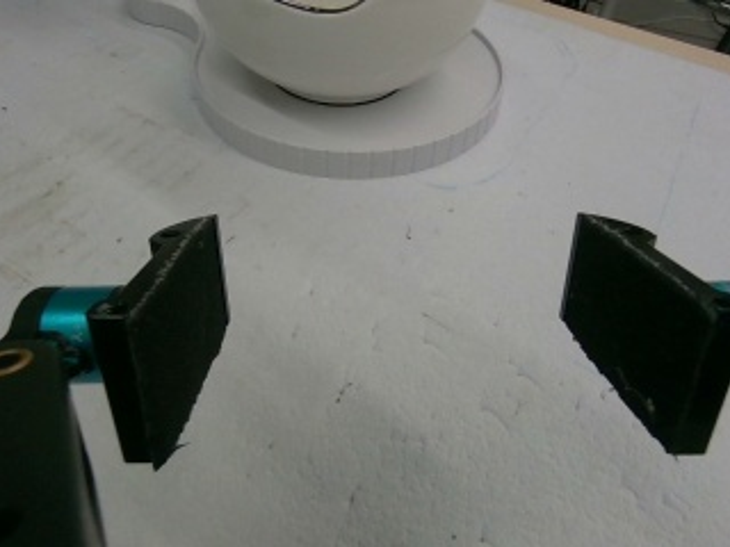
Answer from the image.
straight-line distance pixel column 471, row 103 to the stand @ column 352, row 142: 0.07 metres
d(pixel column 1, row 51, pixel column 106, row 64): 0.06 metres
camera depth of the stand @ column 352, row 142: 0.22 metres
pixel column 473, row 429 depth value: 0.16 metres
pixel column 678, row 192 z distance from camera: 0.23 metres
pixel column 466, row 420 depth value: 0.16 metres
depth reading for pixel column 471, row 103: 0.25 metres
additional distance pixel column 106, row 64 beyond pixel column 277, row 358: 0.11 metres
